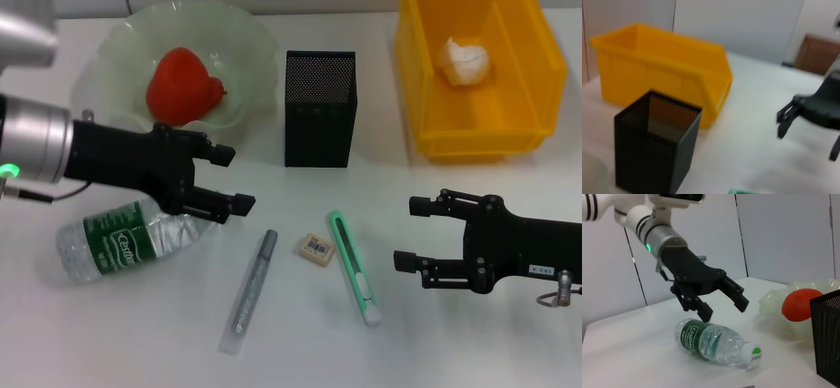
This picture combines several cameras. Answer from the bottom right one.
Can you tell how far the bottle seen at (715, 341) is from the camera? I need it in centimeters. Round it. approximately 39 centimeters
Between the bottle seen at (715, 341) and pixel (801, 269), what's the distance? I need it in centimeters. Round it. approximately 42 centimeters
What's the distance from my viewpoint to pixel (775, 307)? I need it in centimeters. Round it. approximately 52 centimeters
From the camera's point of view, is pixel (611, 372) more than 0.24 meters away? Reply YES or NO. YES
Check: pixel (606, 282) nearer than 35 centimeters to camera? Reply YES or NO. NO
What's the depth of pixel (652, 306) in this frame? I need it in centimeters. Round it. approximately 83 centimeters
